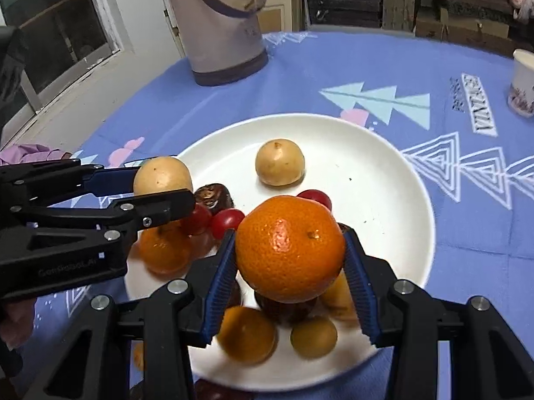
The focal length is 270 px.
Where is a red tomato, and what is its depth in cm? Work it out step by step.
Position in the image: (224, 220)
Opposite edges: (211, 231), (241, 211)
Span in pixels = sqrt((241 - 211)**2 + (231 - 211)**2) = 36 px
Actual span ~ 2.9 cm
Depth = focal length * actual span / span in pixels = 270 * 2.9 / 36 = 21.8 cm
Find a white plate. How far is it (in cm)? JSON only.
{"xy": [374, 188], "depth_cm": 23.2}
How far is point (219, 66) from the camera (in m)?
0.45
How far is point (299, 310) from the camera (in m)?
0.15
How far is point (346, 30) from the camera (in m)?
1.20
